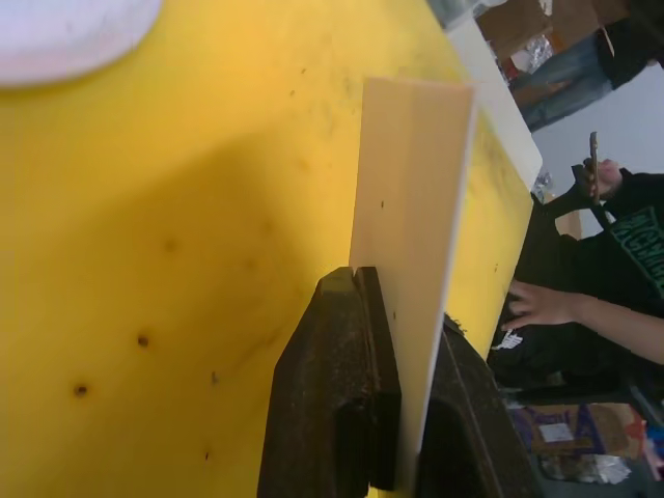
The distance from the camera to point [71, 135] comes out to nine centimetres.
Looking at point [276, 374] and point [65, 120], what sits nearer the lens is point [276, 374].
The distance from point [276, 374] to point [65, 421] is four centimetres.
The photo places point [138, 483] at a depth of eight centimetres.
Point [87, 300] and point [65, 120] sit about four centimetres from each other.
